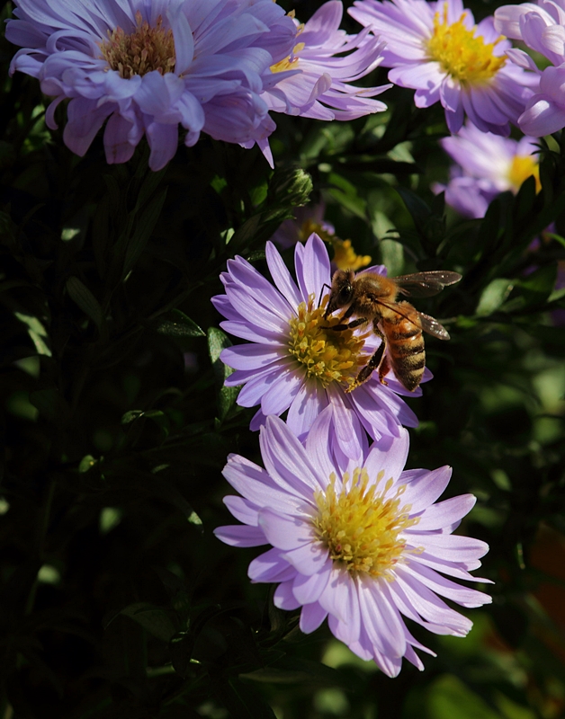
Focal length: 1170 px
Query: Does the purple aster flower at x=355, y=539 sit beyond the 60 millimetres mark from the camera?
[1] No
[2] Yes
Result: 2
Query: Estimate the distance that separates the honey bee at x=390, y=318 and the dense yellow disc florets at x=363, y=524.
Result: 24 millimetres
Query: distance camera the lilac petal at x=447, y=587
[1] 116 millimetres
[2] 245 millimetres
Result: 1
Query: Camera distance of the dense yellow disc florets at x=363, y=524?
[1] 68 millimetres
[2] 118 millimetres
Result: 2
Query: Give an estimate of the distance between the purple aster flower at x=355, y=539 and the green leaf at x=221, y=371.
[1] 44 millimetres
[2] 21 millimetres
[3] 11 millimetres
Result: 2
